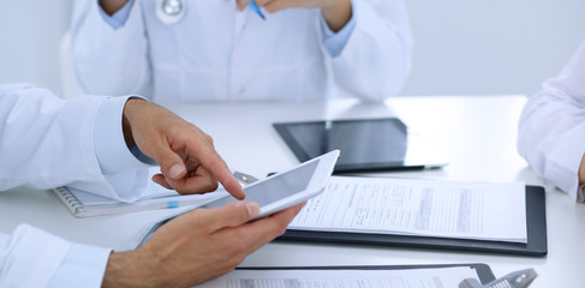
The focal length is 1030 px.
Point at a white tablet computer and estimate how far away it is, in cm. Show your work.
Position in the image: (280, 189)
Opposite edges: (141, 241), (338, 157)
Span in the image = √((338 - 141)² + (241 - 157)²) = 214 px
True span ≈ 21.7 cm
Depth = focal length × true span / span in the image = 1030 × 21.7 / 214 = 104.4 cm
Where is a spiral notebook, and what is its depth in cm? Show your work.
Position in the image: (115, 207)
Opposite edges: (64, 203), (225, 192)
Span in the image = √((225 - 64)² + (203 - 192)²) = 161 px
True span ≈ 18.8 cm
Depth = focal length × true span / span in the image = 1030 × 18.8 / 161 = 120.3 cm
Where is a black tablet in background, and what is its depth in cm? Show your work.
Position in the image: (360, 144)
Opposite edges: (274, 127), (445, 159)
Span in the image = √((445 - 274)² + (159 - 127)²) = 174 px
True span ≈ 24.3 cm
Depth = focal length × true span / span in the image = 1030 × 24.3 / 174 = 143.8 cm
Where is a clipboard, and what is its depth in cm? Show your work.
Position in the image: (446, 241)
Opposite edges: (278, 239), (544, 229)
Span in the image = √((544 - 278)² + (239 - 229)²) = 266 px
True span ≈ 28.9 cm
Depth = focal length × true span / span in the image = 1030 × 28.9 / 266 = 111.9 cm
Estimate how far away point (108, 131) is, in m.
1.22
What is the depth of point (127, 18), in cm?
165.5
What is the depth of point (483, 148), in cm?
144.4
